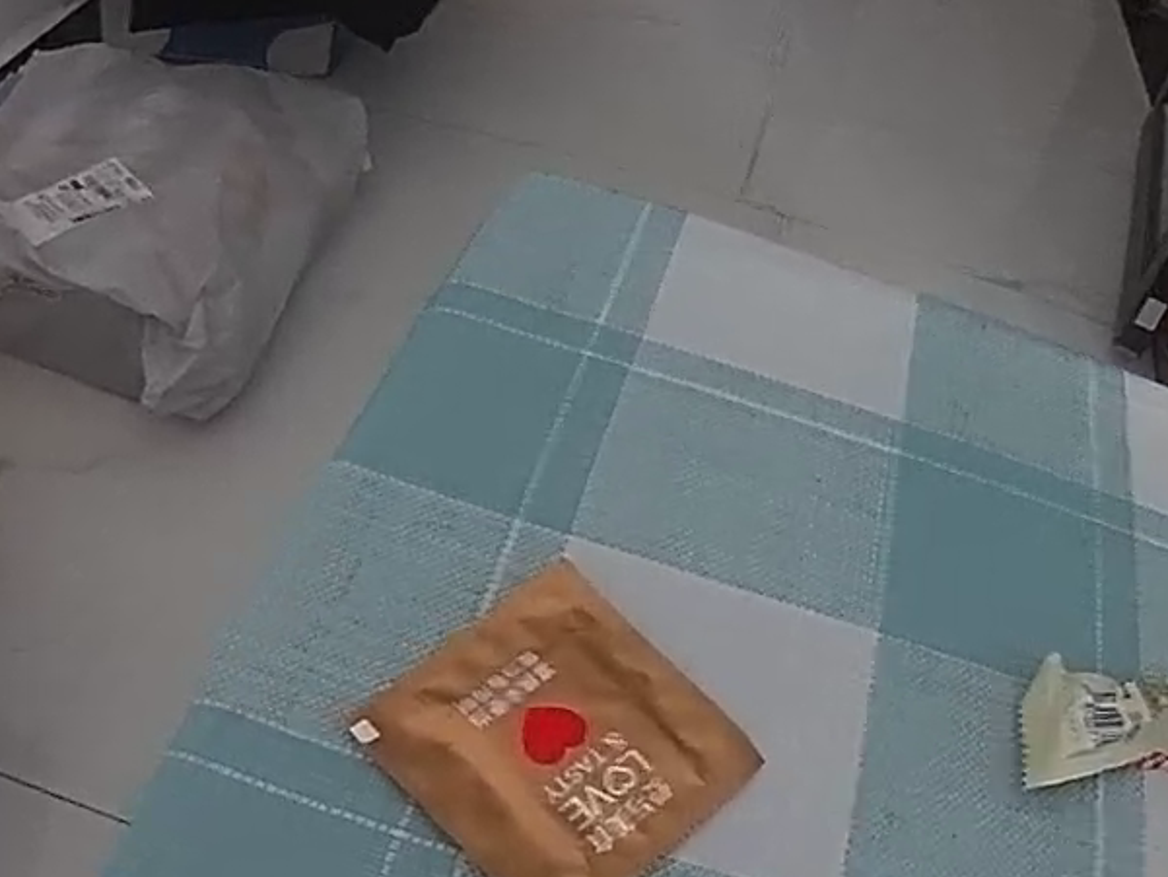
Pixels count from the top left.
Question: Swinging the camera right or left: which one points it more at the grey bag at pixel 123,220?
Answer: left

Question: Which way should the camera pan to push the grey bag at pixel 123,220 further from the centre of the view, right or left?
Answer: right

